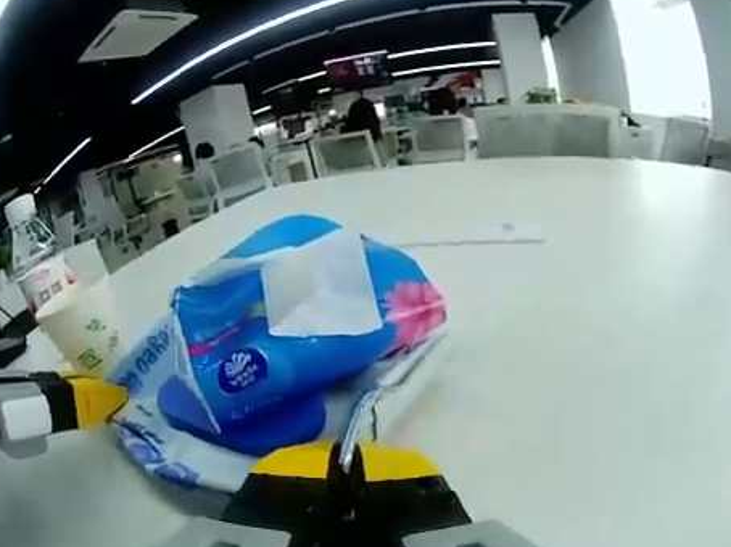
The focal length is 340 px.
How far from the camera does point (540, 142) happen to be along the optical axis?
87.2 centimetres

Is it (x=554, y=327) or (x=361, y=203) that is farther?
(x=361, y=203)

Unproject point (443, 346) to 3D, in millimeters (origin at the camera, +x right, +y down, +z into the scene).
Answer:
(50, 46, 208)

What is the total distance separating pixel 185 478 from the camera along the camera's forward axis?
0.394 ft

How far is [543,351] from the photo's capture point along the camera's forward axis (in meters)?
0.183

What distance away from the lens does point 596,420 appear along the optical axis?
5.05 inches

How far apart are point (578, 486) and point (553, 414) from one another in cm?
4.4

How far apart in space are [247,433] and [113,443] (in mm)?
119

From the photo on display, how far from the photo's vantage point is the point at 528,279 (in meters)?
0.262

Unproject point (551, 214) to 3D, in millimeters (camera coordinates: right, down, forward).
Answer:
(243, -78, 392)

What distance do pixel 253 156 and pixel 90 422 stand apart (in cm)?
269.2

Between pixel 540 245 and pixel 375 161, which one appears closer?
pixel 540 245

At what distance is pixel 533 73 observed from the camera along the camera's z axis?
3.577 meters

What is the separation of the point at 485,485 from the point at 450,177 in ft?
2.141

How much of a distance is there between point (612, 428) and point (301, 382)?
6.16 inches

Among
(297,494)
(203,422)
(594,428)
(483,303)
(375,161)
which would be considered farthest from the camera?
(375,161)

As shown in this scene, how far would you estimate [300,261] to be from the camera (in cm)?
18.5

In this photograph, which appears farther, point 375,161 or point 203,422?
point 375,161

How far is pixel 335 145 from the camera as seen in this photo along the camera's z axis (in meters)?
2.268

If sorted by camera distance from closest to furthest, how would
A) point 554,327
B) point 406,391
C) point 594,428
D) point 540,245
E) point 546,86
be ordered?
point 594,428
point 406,391
point 554,327
point 540,245
point 546,86

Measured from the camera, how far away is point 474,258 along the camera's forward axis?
1.043ft

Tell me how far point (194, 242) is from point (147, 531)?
2.070 ft

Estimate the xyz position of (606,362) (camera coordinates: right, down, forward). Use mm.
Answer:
(144, 50, 159)
